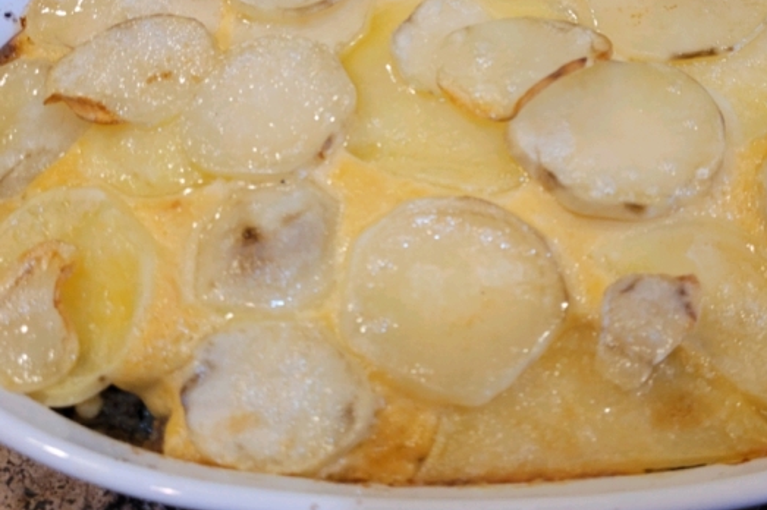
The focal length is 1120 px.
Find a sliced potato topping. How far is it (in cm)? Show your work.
Pixel: (452, 298)
Endpoints: (346, 292), (563, 304)
Apparent size = sqrt((563 - 346)**2 + (304 - 292)**2) = 217 px
Real size ~ 5.5 cm
Depth = focal length * real size / apparent size = 1120 * 5.5 / 217 = 28.4 cm
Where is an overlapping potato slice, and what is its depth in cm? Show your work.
Pixel: (599, 424)
Endpoints: (437, 435), (757, 412)
Apparent size = sqrt((757 - 437)**2 + (435 - 412)**2) = 321 px
Real size ~ 8.0 cm
Depth = focal length * real size / apparent size = 1120 * 8.0 / 321 = 27.9 cm
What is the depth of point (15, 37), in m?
0.36
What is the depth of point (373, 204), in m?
0.30
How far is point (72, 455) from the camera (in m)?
0.27
